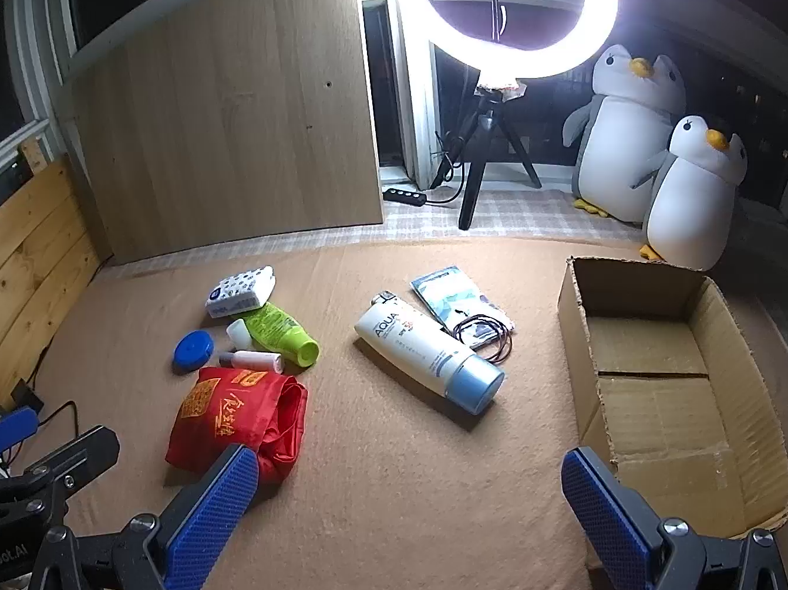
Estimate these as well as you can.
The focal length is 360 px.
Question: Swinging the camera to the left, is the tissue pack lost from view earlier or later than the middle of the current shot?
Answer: later

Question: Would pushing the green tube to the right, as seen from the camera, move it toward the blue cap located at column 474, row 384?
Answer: yes

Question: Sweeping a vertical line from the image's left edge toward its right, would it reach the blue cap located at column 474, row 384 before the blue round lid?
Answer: no

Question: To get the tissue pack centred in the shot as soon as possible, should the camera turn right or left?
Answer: left

